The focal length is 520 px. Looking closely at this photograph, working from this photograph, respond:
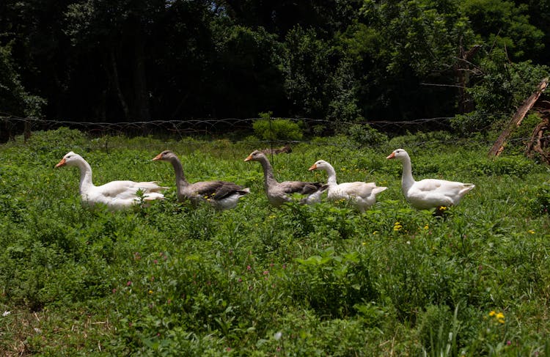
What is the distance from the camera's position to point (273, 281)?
15.4 feet

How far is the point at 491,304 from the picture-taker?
429cm

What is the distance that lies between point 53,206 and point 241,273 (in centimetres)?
398

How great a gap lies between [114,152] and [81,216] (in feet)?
27.7

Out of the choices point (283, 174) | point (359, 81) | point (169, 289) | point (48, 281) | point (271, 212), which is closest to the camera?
point (169, 289)

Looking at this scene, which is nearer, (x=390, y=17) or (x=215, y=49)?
(x=390, y=17)

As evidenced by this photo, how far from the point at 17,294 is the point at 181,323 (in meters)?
1.94

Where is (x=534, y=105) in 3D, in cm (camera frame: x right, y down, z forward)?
(711, -199, 1428)

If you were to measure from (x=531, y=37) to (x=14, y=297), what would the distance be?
28911 mm

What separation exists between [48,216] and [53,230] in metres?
0.83

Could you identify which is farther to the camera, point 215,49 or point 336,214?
point 215,49

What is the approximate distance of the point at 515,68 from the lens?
1762cm

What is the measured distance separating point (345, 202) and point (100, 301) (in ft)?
12.9

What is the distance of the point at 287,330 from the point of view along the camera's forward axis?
3900 mm

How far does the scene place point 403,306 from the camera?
424 centimetres

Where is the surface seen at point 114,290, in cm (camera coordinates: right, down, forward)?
(-144, 101, 468)

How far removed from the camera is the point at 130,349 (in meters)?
3.99

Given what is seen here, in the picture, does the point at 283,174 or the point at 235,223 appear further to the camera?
the point at 283,174

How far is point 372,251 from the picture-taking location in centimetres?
493

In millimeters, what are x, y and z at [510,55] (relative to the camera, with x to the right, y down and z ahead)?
(12071, -6308, 26719)

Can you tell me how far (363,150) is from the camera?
1555 centimetres

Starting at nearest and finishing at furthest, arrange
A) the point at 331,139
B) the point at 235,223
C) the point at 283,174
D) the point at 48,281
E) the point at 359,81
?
the point at 48,281
the point at 235,223
the point at 283,174
the point at 331,139
the point at 359,81

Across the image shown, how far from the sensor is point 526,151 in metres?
12.9
